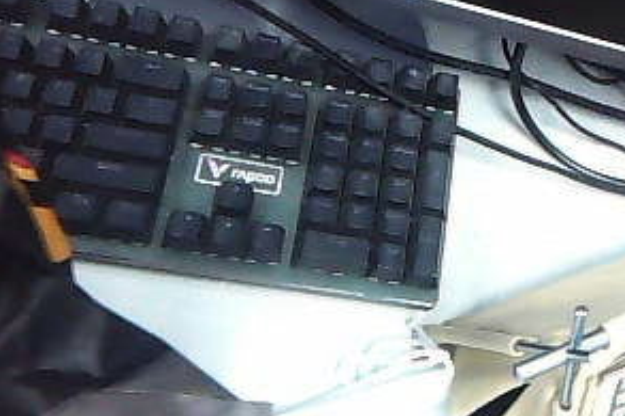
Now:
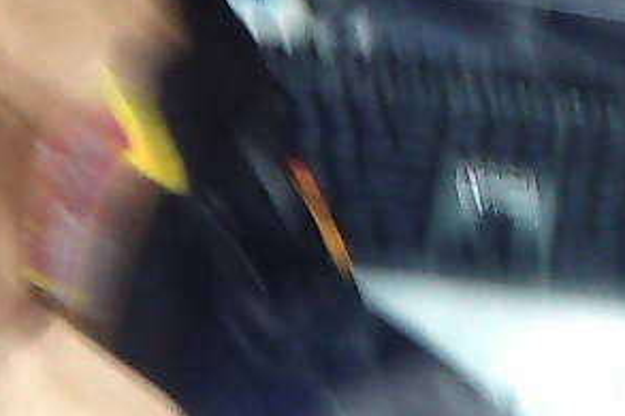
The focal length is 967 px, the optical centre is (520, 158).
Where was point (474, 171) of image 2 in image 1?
[217, 165]
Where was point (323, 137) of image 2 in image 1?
[39, 117]
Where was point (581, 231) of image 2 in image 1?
[329, 230]
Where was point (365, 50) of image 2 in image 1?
[93, 20]
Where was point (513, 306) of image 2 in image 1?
[253, 306]
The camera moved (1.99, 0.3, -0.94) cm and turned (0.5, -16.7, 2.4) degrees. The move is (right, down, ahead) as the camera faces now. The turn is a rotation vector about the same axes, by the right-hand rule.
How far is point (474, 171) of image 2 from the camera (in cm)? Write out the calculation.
Same point in image 1: (217, 165)
Lens distortion: small
With the camera's turn undone = (217, 165) rotated by (-0.5, 16.7, -2.4) degrees = (509, 179)
Parallax in x = 509 - 474 = 35 px
Pixels from centre = 509 - 520 = -11 px
Depth = (focal length * move right - pixels from centre * move ahead) / parallax = (967 * 1.99 - (-11) * (-0.94)) / 35 = (1924.33 - 10.34) / 35 = 1913.99 / 35 = 54.7 cm
